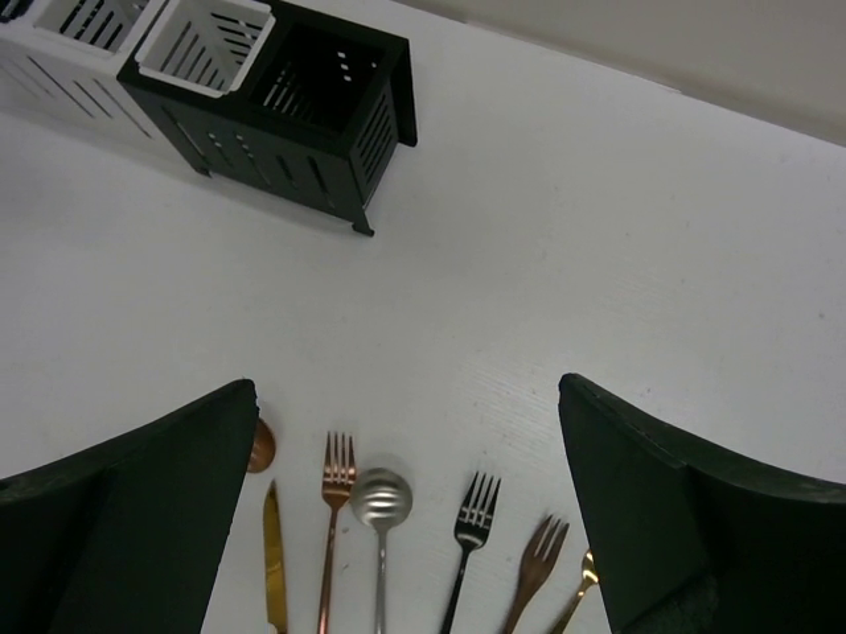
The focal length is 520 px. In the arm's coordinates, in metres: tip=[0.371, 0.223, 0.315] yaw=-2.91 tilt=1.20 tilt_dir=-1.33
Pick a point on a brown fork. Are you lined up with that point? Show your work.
Brown fork: pixel (339, 465)
Spot straight below the gripper: (431, 457)
Error right in the picture ≈ -0.074 m
Error up in the picture ≈ -0.006 m
Picture right, in the arm's axes = (cos(yaw), sin(yaw)) = (cos(-2.91), sin(-2.91)) = (-0.973, -0.230)
Picture up, in the arm's axes = (-sin(yaw), cos(yaw)) = (0.230, -0.973)
Move = error right * picture right + error up * picture up = -0.074 * (-0.973, -0.230) + (-0.006) * (0.230, -0.973) = (0.071, 0.023) m
Target = tip + move = (0.371, 0.223) + (0.071, 0.023) = (0.442, 0.246) m
Distance to move = sqrt(0.071^2 + 0.023^2) = 0.075 m
Lined up (within 0.02 m)? 0.075 >= 0.02, so no
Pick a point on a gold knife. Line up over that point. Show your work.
Gold knife: pixel (274, 567)
Spot straight below the gripper: (431, 457)
Error right in the picture ≈ -0.123 m
Error up in the picture ≈ -0.082 m
Picture right, in the arm's axes = (cos(yaw), sin(yaw)) = (cos(-2.91), sin(-2.91)) = (-0.973, -0.230)
Picture up, in the arm's axes = (-sin(yaw), cos(yaw)) = (0.230, -0.973)
Move = error right * picture right + error up * picture up = -0.123 * (-0.973, -0.230) + (-0.082) * (0.230, -0.973) = (0.101, 0.108) m
Target = tip + move = (0.371, 0.223) + (0.101, 0.108) = (0.472, 0.331) m
Distance to move = sqrt(0.101^2 + 0.108^2) = 0.148 m
Already lined up (within 0.02 m)? 0.148 >= 0.02, so no
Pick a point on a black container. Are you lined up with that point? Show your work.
Black container: pixel (307, 128)
Spot straight below the gripper: (431, 457)
Error right in the picture ≈ -0.080 m
Error up in the picture ≈ 0.209 m
Picture right, in the arm's axes = (cos(yaw), sin(yaw)) = (cos(-2.91), sin(-2.91)) = (-0.973, -0.230)
Picture up, in the arm's axes = (-sin(yaw), cos(yaw)) = (0.230, -0.973)
Move = error right * picture right + error up * picture up = -0.080 * (-0.973, -0.230) + 0.209 * (0.230, -0.973) = (0.126, -0.185) m
Target = tip + move = (0.371, 0.223) + (0.126, -0.185) = (0.497, 0.038) m
Distance to move = sqrt(0.126^2 + (-0.185)^2) = 0.224 m
Lined up (within 0.02 m)? 0.224 >= 0.02, so no
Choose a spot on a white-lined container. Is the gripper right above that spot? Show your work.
White-lined container: pixel (66, 49)
Spot straight below the gripper: (431, 457)
Error right in the picture ≈ -0.265 m
Error up in the picture ≈ 0.284 m
Picture right, in the arm's axes = (cos(yaw), sin(yaw)) = (cos(-2.91), sin(-2.91)) = (-0.973, -0.230)
Picture up, in the arm's axes = (-sin(yaw), cos(yaw)) = (0.230, -0.973)
Move = error right * picture right + error up * picture up = -0.265 * (-0.973, -0.230) + 0.284 * (0.230, -0.973) = (0.323, -0.215) m
Target = tip + move = (0.371, 0.223) + (0.323, -0.215) = (0.694, 0.008) m
Distance to move = sqrt(0.323^2 + (-0.215)^2) = 0.388 m
Lined up (within 0.02 m)? 0.388 >= 0.02, so no
